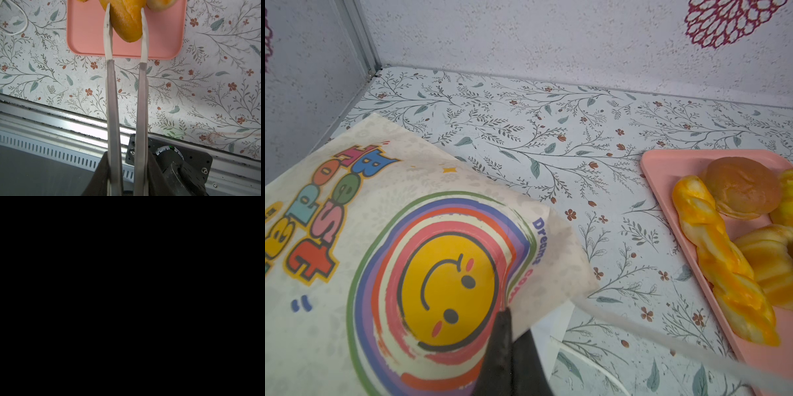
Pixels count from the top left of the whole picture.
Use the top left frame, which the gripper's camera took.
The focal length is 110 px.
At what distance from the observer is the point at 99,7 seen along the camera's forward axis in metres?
0.253

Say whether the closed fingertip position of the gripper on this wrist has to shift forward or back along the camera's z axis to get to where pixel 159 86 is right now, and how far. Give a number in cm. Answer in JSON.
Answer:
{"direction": "forward", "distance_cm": 16.9}

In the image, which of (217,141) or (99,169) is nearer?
(99,169)

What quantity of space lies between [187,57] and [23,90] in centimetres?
42.5

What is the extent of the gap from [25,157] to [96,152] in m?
0.204

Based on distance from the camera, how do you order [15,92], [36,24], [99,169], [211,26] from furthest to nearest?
[15,92]
[36,24]
[211,26]
[99,169]

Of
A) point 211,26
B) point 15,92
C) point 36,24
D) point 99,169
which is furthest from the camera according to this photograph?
point 15,92

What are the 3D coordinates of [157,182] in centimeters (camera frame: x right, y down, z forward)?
(1.6, 4.5, 6.4)

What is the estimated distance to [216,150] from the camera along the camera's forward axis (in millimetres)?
271

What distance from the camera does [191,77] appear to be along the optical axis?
25.8cm

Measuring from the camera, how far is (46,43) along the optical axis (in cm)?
27.1

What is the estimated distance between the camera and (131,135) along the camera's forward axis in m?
0.276

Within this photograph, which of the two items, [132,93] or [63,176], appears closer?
[132,93]

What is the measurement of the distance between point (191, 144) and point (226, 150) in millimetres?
88

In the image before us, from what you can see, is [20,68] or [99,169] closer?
[99,169]

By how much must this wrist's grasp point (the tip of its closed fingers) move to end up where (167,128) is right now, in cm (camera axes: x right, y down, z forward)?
(9.2, 2.1, 17.7)

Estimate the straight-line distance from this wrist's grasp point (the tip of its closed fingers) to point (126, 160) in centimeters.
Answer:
20.9

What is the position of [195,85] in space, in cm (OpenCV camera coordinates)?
(15.4, -2.8, 25.9)

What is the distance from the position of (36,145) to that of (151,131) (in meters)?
0.314

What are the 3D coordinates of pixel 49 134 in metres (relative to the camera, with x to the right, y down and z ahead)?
(-0.215, 0.091, 0.290)

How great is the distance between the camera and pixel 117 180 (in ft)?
0.233

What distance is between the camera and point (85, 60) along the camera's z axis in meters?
0.269

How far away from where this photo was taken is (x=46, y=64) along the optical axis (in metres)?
0.276

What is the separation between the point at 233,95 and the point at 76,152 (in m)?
0.408

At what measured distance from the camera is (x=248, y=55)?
247 mm

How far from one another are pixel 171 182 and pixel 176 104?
0.157 metres

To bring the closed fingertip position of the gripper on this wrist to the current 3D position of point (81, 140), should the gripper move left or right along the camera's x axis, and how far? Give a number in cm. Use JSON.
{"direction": "left", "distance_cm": 12.6}
